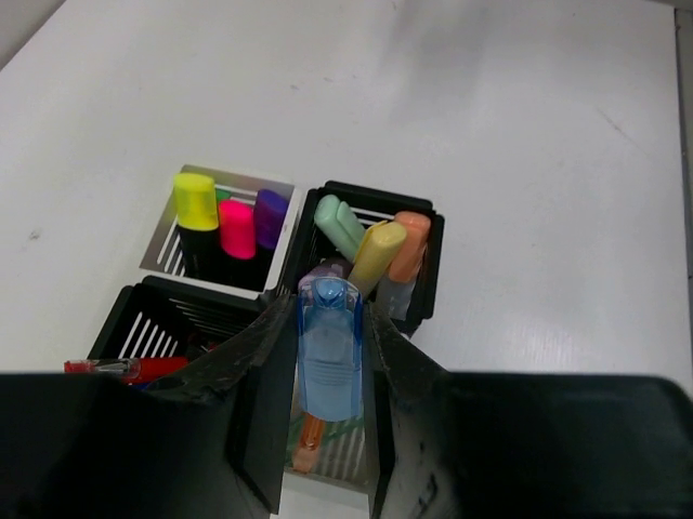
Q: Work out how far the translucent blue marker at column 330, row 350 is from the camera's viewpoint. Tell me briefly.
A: 0.147m from the camera.
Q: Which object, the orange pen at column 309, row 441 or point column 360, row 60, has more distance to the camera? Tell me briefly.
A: Point column 360, row 60, by depth.
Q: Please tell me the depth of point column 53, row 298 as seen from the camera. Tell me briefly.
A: I'd estimate 0.337m.
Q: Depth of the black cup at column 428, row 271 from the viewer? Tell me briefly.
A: I'd estimate 0.250m.
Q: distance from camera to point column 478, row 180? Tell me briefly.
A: It's 0.402m away.
